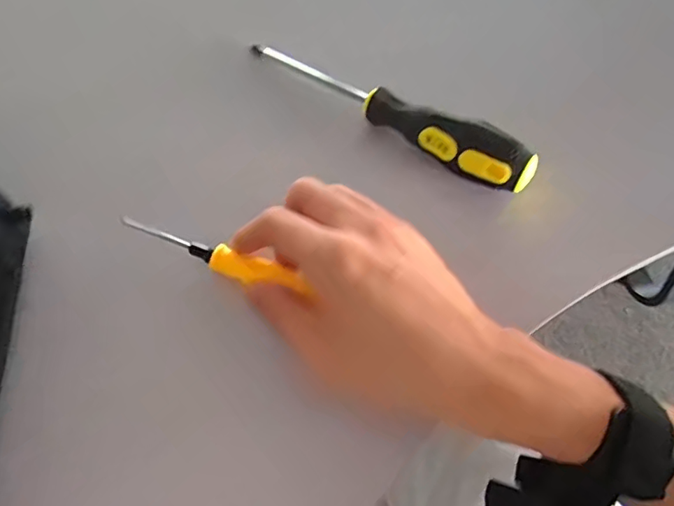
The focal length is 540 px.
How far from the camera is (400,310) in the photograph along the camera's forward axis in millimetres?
231

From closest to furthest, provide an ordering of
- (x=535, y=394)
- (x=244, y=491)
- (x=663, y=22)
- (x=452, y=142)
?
(x=535, y=394) < (x=452, y=142) < (x=244, y=491) < (x=663, y=22)

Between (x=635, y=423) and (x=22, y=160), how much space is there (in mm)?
344

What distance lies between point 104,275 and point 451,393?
8.47 inches

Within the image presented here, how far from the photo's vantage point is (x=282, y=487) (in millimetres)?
434

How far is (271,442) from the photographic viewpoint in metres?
0.44

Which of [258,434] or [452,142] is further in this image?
[258,434]

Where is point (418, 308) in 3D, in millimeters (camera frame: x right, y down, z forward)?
(35, 24, 232)

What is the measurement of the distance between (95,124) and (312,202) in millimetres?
150

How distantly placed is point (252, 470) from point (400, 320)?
0.27 m

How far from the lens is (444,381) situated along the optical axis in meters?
0.23

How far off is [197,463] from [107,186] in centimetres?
23.3

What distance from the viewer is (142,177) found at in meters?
0.33

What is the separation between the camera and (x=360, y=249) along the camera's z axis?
0.23 m

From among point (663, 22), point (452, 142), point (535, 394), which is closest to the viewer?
point (535, 394)

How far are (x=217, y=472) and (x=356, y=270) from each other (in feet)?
0.91

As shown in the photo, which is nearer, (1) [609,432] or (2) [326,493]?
(1) [609,432]

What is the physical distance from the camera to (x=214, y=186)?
1.100ft

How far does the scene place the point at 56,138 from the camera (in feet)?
1.03

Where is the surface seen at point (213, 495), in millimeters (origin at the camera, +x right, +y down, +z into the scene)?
(-97, 190, 422)

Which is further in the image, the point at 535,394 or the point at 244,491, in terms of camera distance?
the point at 244,491

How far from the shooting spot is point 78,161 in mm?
318

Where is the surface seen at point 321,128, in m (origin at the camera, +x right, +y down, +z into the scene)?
(-0.010, -0.082, 0.355)
